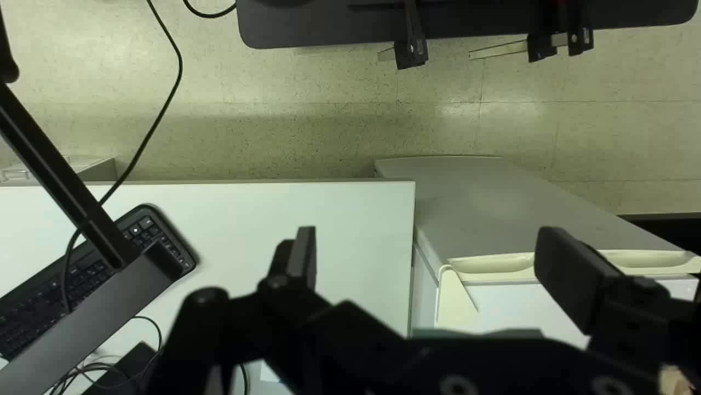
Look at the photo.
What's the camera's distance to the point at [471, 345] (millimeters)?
Maybe 95 mm.
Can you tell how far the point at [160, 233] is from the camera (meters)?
Depth: 0.830 m.
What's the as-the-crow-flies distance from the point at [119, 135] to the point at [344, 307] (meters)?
About 1.636 m apart.
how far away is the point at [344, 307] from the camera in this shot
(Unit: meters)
Approximately 0.099 m.
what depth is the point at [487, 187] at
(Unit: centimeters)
About 113.5 cm from the camera.
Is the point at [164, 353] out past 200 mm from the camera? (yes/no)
No.
